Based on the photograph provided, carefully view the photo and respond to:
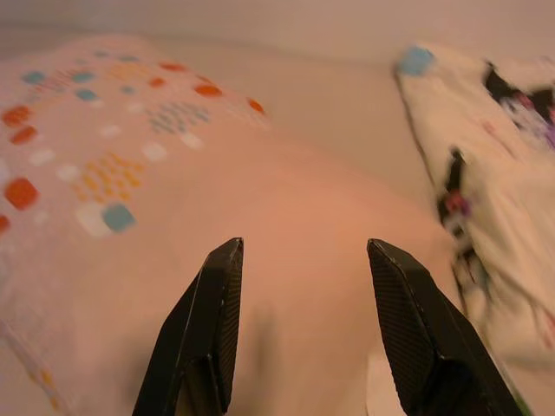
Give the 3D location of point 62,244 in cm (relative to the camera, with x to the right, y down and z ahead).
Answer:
(-17.3, 3.3, 28.4)

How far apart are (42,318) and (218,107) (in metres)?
0.266

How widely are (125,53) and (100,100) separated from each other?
5.67 inches

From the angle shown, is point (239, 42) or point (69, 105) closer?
point (69, 105)

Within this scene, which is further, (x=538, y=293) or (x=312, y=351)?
(x=538, y=293)

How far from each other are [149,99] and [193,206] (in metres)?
0.160

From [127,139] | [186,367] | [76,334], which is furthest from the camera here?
[127,139]

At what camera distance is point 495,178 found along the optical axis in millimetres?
504

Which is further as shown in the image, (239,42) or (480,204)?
(239,42)

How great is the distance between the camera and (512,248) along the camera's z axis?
0.447 metres

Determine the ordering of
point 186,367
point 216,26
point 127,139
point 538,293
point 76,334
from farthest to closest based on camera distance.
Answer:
1. point 216,26
2. point 538,293
3. point 127,139
4. point 76,334
5. point 186,367

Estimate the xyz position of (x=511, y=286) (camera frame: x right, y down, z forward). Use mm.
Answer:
(280, 99, 424)

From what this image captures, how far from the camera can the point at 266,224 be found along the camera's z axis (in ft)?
1.060

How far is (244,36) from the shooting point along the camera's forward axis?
863mm

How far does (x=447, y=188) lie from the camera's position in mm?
582

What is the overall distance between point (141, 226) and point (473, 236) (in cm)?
42.3

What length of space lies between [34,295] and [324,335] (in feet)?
0.759

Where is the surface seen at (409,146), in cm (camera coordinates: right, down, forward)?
(27.8, -12.1, 74.4)

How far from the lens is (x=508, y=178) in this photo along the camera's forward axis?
0.502 metres

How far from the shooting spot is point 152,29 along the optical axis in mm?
865

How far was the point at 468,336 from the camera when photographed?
0.236 ft

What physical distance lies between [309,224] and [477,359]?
268 millimetres

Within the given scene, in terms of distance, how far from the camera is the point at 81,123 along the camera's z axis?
0.363 metres
